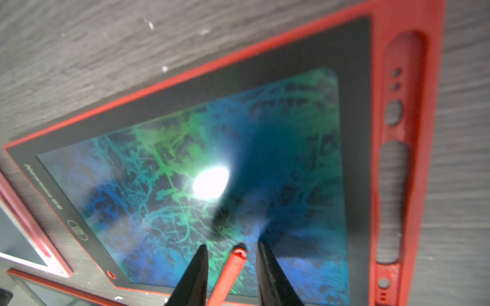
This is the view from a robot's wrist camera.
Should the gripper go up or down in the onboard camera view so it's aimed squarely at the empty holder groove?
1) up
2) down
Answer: 1)
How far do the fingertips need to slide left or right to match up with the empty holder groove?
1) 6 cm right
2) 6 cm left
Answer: 1)
